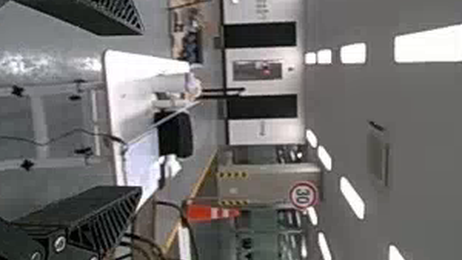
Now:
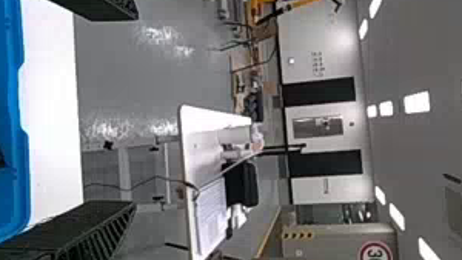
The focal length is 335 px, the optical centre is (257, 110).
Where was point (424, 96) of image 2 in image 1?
[360, 47]
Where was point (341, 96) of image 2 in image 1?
[282, 40]
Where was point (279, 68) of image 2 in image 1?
[221, 7]
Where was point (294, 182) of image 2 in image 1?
[232, 123]
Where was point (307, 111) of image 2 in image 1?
[248, 54]
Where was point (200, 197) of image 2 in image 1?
[130, 150]
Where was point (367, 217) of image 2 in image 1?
[298, 157]
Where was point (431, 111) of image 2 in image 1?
[366, 63]
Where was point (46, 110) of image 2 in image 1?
out of view
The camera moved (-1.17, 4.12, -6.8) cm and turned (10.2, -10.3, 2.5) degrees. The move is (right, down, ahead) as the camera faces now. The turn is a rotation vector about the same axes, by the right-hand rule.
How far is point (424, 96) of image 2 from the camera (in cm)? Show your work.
Same point in image 1: (360, 47)
Lens distortion: small
With the camera's turn undone = (360, 47) rotated by (-10.2, 10.3, -2.5) degrees = (426, 99)
Disparity in y = 99 - 96 = 3 px, too small to triangulate
Depth ≈ 449.8 cm
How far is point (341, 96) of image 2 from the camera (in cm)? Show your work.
Same point in image 1: (282, 40)
Lens distortion: small
With the camera's turn undone = (282, 40) rotated by (-10.2, 10.3, -2.5) degrees = (341, 97)
Disparity in y = 97 - 96 = 1 px, too small to triangulate
Depth ≈ 728.4 cm
